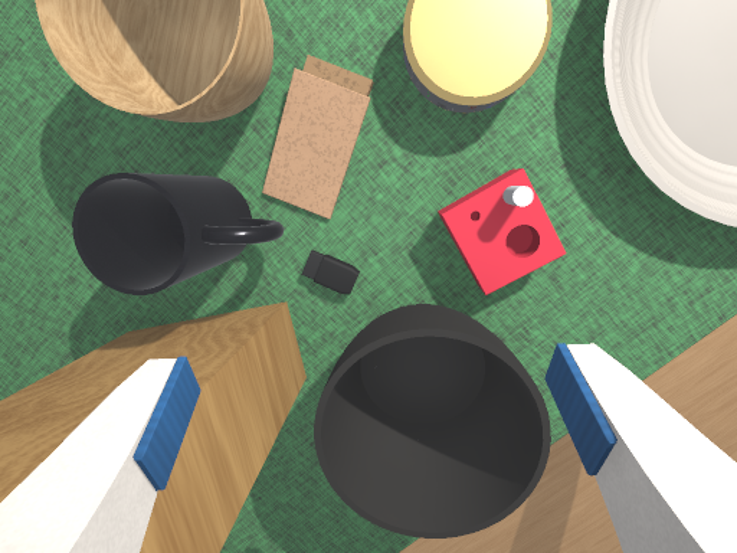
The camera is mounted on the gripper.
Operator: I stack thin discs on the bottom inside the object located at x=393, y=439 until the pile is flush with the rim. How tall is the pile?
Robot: 90 mm
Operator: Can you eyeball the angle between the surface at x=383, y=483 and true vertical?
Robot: 5°
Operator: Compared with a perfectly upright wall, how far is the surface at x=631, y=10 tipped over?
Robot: 55°
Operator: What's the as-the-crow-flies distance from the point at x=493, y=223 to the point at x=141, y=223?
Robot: 230 mm
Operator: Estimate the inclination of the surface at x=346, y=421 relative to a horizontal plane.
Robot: 81°
